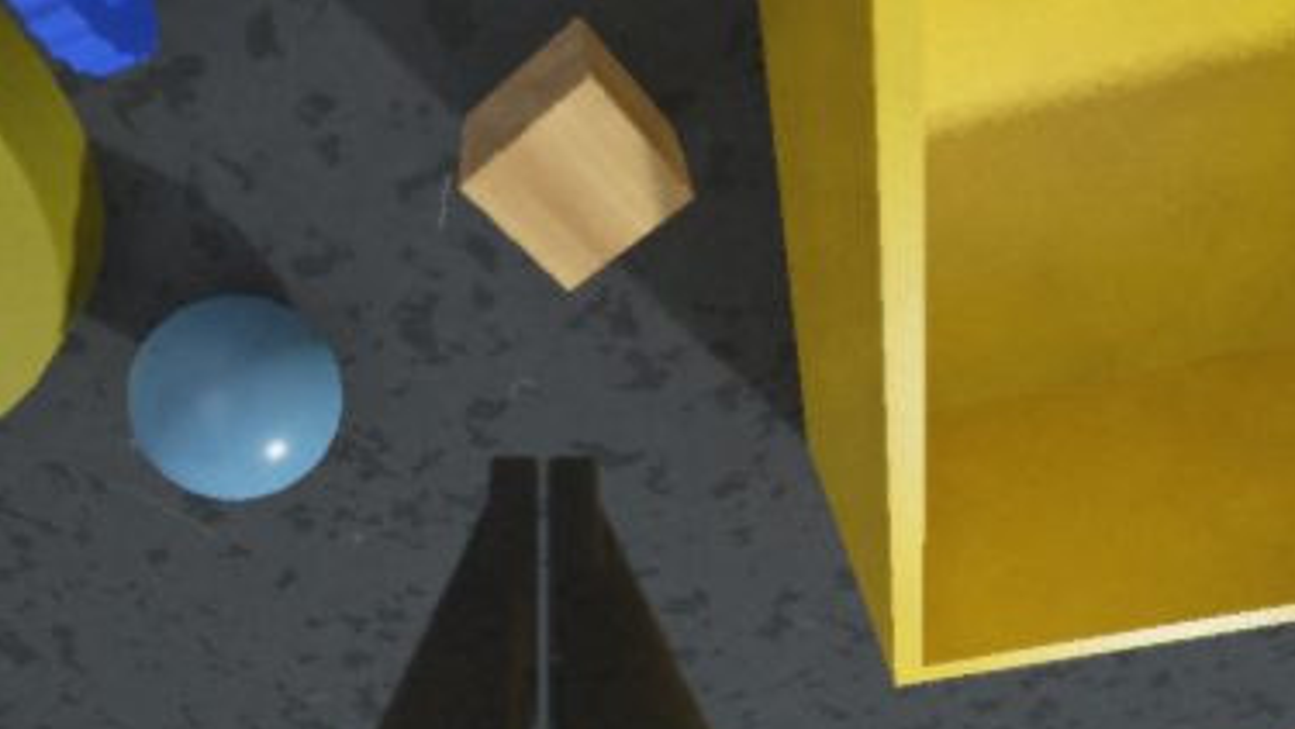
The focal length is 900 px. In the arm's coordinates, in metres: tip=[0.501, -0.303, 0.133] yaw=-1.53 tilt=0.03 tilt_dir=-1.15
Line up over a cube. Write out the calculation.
Cube: pixel (571, 157)
Where the gripper would land: (532, 182)
Offset right in the picture ≈ 0.006 m
Offset up in the picture ≈ 0.004 m
Picture right, in the arm's axes = (cos(yaw), sin(yaw)) = (cos(-1.53), sin(-1.53)) = (0.041, -0.999)
Picture up, in the arm's axes = (-sin(yaw), cos(yaw)) = (0.999, 0.041)
Move = offset right × picture right + offset up × picture up = 0.006 × (0.041, -0.999) + 0.004 × (0.999, 0.041) = (0.004, -0.006) m
Target = tip + move = (0.501, -0.303) + (0.004, -0.006) = (0.505, -0.309) m
Distance to move = √(0.004² + (-0.006)²) = 0.007 m
Lined up to begin with (within 0.02 m)? 0.007 < 0.02, so yes
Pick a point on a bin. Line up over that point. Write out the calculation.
Bin: pixel (1103, 167)
Where the gripper would land: (532, 182)
Offset right in the picture ≈ 0.116 m
Offset up in the picture ≈ -0.012 m
Picture right, in the arm's axes = (cos(yaw), sin(yaw)) = (cos(-1.53), sin(-1.53)) = (0.041, -0.999)
Picture up, in the arm's axes = (-sin(yaw), cos(yaw)) = (0.999, 0.041)
Move = offset right × picture right + offset up × picture up = 0.116 × (0.041, -0.999) + (-0.012) × (0.999, 0.041) = (-0.007, -0.116) m
Target = tip + move = (0.501, -0.303) + (-0.007, -0.116) = (0.494, -0.419) m
Distance to move = √((-0.007)² + (-0.116)²) = 0.116 m
Lined up to begin with (within 0.02 m)? 0.116 ≥ 0.02, so no
